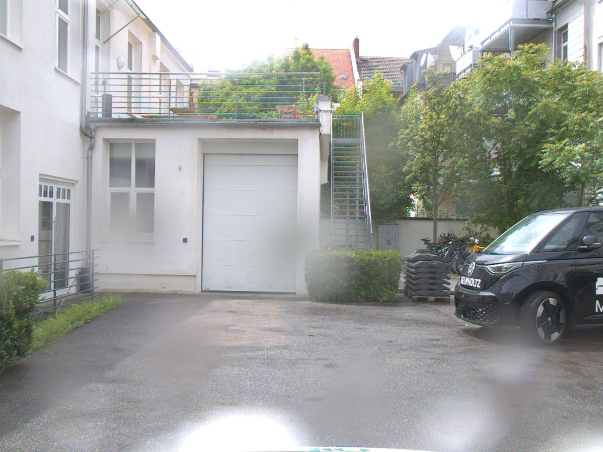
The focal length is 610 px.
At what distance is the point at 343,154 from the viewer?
83.6 ft

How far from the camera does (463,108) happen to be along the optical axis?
21.1 metres

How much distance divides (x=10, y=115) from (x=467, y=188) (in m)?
19.4

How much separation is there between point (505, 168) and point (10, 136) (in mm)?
16766

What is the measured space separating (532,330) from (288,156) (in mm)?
8422

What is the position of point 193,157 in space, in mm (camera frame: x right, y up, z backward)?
(-2646, 1593, -14804)

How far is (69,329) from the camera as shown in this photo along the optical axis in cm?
839

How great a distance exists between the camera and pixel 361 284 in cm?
1261

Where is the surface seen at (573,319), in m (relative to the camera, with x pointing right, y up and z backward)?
(3.79, -1.24, -8.60)

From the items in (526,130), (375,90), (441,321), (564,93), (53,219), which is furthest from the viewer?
(375,90)

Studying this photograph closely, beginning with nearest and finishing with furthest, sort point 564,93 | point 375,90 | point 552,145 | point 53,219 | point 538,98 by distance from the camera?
point 53,219, point 552,145, point 564,93, point 538,98, point 375,90

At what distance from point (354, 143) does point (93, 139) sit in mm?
10631

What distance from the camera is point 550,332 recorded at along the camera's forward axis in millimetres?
8433

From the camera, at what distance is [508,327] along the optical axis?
8.46 metres

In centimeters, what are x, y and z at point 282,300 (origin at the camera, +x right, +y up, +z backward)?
(-41, -149, -1284)

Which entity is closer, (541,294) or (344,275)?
(541,294)

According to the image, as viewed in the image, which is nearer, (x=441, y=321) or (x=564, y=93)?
(x=441, y=321)

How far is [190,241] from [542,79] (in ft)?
43.9

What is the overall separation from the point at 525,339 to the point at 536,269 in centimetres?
102

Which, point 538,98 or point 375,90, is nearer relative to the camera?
point 538,98

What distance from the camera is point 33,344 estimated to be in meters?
6.28

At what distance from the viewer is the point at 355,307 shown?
12069 mm

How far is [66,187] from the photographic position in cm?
1409
